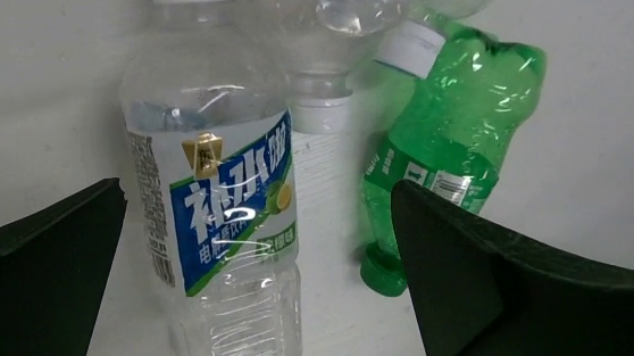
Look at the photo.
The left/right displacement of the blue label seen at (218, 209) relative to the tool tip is 15 millimeters left.
